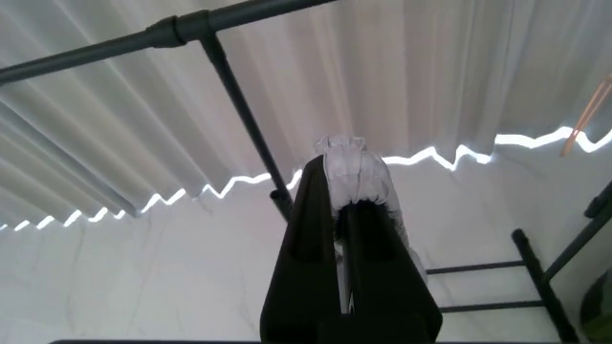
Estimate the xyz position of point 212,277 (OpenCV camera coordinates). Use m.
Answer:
(-0.424, 0.485, 1.420)

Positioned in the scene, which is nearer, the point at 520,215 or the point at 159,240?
the point at 520,215

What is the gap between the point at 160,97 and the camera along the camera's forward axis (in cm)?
125.8

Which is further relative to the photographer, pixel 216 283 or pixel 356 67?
pixel 216 283

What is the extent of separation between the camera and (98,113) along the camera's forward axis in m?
1.29

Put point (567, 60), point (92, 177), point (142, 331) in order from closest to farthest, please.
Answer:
point (567, 60), point (142, 331), point (92, 177)

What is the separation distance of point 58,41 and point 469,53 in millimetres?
1439

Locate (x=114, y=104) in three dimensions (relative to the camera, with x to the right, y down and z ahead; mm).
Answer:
(-778, -277, 1251)

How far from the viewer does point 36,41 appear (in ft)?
3.41

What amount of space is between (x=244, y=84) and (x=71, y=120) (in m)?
0.79

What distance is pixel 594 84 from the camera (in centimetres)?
119.7

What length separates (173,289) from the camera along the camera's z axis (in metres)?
1.43

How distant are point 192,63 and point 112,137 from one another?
573 millimetres

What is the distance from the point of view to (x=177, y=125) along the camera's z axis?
1.37 metres

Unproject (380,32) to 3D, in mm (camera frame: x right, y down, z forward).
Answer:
(265, -492, 1089)

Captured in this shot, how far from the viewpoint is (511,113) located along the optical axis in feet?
4.35

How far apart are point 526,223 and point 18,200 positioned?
2.56 metres

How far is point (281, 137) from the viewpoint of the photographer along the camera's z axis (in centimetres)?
145.7

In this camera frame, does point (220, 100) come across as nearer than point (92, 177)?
Yes

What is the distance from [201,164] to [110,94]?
500mm

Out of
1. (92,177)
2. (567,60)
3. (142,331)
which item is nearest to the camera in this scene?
(567,60)

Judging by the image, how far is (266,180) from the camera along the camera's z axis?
169.7cm

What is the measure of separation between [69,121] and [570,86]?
81.86 inches
